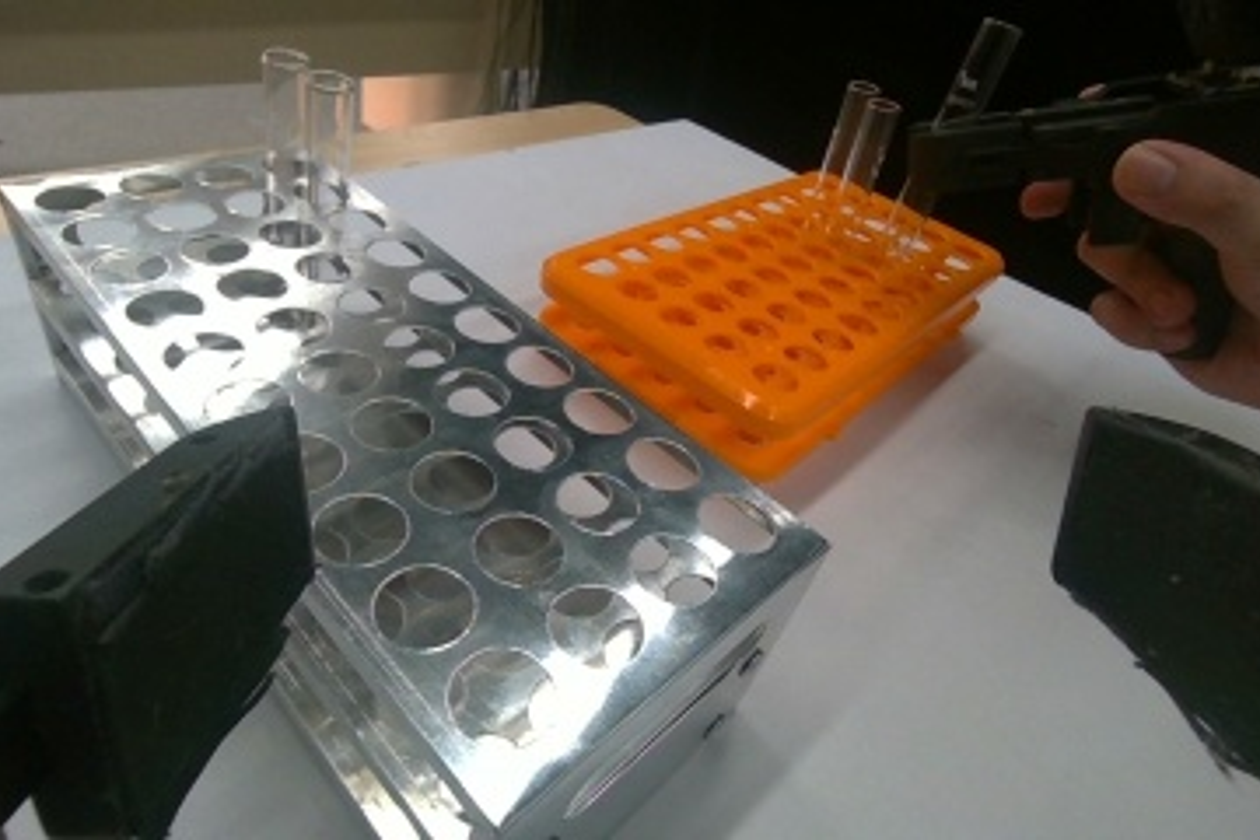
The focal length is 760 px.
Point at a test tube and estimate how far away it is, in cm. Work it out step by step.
Location: (285, 61)
Endpoints: (285, 50), (285, 194)
Size in the image = 194 − 50 = 144 px
True size ≈ 4.6 cm
Distance from the camera = focal length × true size ÷ size in the image = 760 × 4.6 ÷ 144 = 24.3 cm
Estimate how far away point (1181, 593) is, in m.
0.076
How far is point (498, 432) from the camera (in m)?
0.185
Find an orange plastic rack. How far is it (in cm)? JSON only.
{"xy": [754, 306], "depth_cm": 31.3}
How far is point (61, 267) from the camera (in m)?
0.206
